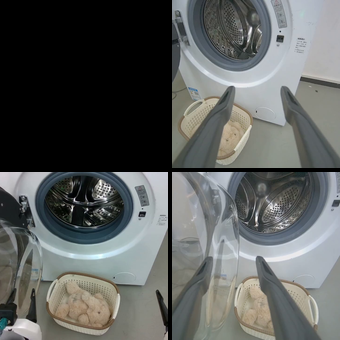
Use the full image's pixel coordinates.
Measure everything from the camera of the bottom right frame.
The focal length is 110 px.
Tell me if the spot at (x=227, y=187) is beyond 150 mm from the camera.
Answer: yes
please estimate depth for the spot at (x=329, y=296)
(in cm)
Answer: 69.8 cm
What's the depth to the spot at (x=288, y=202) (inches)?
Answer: 29.0 in
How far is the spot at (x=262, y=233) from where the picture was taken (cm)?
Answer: 50.5 cm
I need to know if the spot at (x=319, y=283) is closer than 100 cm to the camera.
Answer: yes
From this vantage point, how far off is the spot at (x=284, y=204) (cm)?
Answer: 75.0 cm
